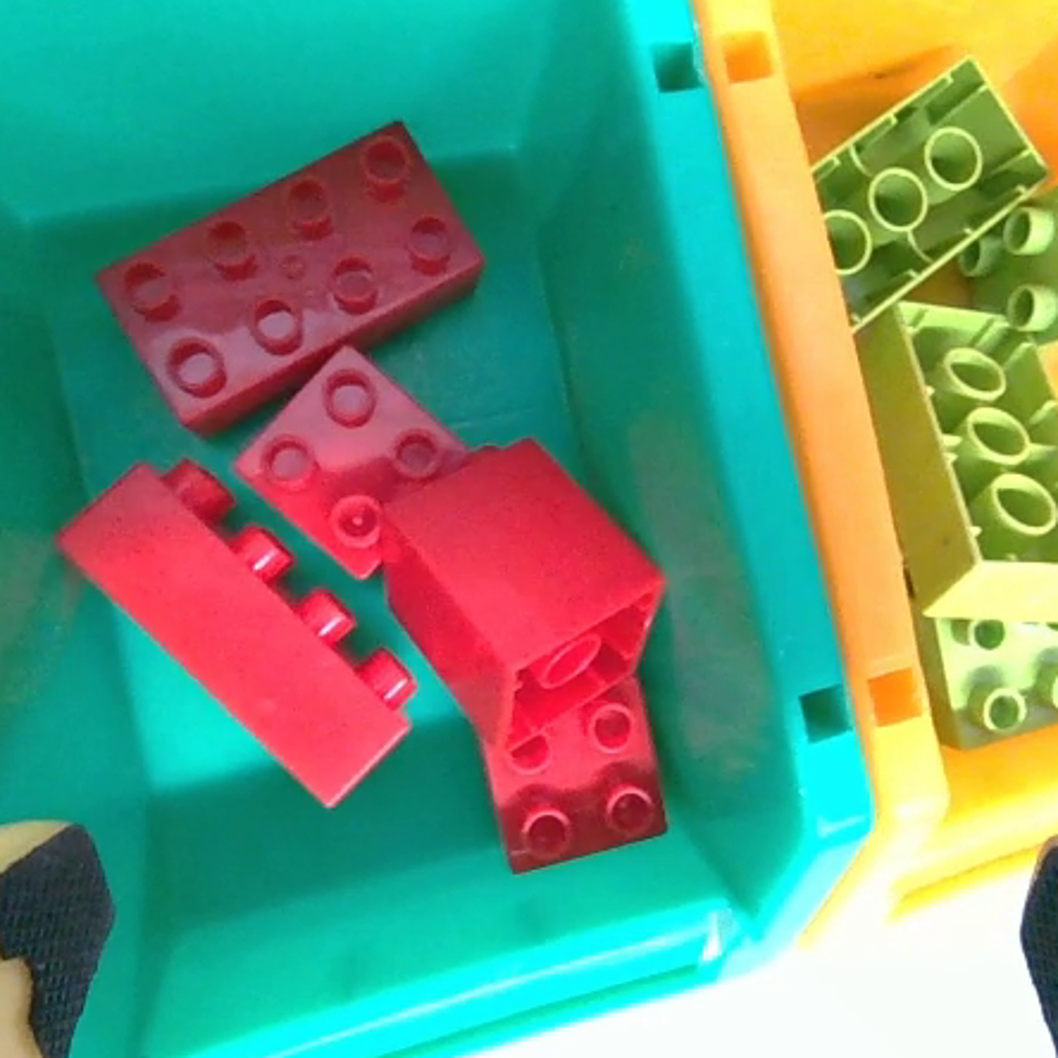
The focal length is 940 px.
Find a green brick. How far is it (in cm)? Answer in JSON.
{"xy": [932, 175], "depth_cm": 18.8}
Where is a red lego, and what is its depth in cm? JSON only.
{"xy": [349, 444], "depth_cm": 17.2}
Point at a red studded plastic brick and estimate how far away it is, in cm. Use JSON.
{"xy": [339, 253], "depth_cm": 17.3}
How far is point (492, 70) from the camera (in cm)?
15.9
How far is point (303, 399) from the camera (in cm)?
17.1
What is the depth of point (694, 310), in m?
0.126
